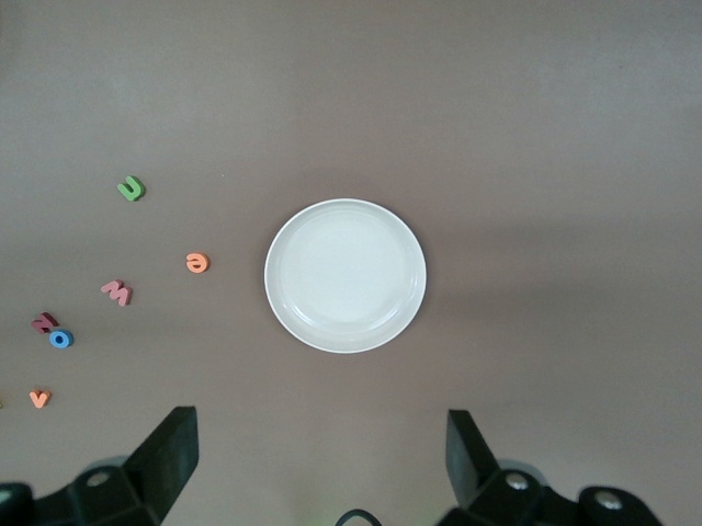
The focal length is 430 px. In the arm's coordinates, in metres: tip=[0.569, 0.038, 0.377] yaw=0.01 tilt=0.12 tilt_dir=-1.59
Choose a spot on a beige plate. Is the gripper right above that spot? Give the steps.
Beige plate: at (347, 274)
Going straight down, the gripper lands at: (342, 241)
Error right in the image ≈ 0.005 m
Error up in the image ≈ -0.043 m
Image right, in the arm's axes = (cos(yaw), sin(yaw)) = (cos(0.01), sin(0.01)) = (1.000, 0.010)
Image up, in the arm's axes = (-sin(yaw), cos(yaw)) = (-0.010, 1.000)
Move = error right · image right + error up · image up = 0.005 · (1.000, 0.010) + (-0.043) · (-0.010, 1.000) = (0.005, -0.043) m
Goal = tip + move = (0.569, 0.038) + (0.005, -0.043) = (0.574, -0.005) m
Length of the move = √(0.005² + (-0.043)²) = 0.043 m
Lined up (within 0.02 m)? 0.043 ≥ 0.02, so no
